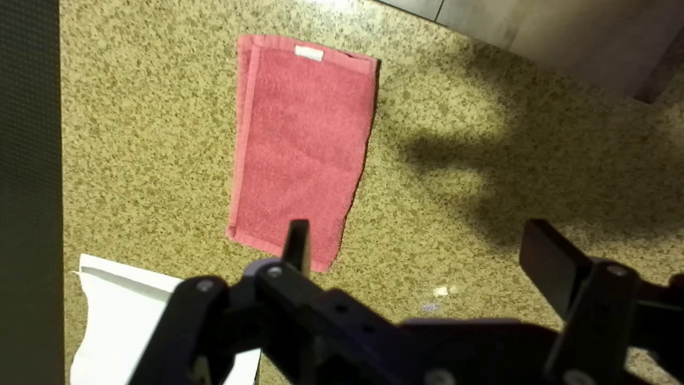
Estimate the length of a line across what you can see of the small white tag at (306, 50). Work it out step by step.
Actual size ≈ 3.1 cm
Edges: (294, 47), (323, 56)
Apparent size = √((323 - 294)² + (56 - 47)²) = 30 px
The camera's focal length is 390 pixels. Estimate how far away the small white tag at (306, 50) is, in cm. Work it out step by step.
Distance from the camera = focal length × actual size / apparent size = 390 × 3.1 / 30 = 40.3 cm
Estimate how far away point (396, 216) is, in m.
0.47
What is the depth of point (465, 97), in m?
0.40
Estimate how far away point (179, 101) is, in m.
0.45
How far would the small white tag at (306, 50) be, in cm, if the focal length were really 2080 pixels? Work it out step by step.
Distance from the camera = focal length × actual size / apparent size = 2080 × 3.1 / 30 = 214.9 cm
